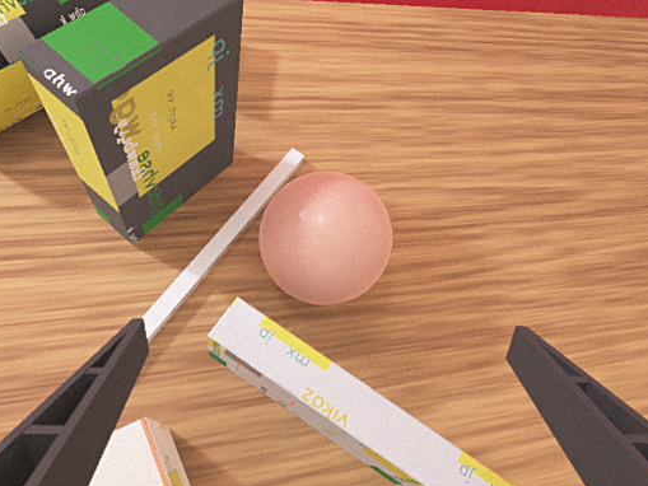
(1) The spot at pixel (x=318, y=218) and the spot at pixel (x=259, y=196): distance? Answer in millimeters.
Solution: 75 mm
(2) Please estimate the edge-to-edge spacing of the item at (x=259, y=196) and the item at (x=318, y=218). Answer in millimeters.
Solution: 17 mm
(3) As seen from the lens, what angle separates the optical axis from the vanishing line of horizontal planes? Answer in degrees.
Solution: 61 degrees
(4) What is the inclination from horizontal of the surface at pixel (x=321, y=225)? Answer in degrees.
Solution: 23 degrees
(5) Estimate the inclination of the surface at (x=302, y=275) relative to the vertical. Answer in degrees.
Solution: 24 degrees
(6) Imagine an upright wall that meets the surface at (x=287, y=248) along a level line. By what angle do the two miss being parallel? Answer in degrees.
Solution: 34 degrees
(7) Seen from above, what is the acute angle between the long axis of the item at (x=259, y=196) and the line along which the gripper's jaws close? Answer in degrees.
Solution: 57 degrees
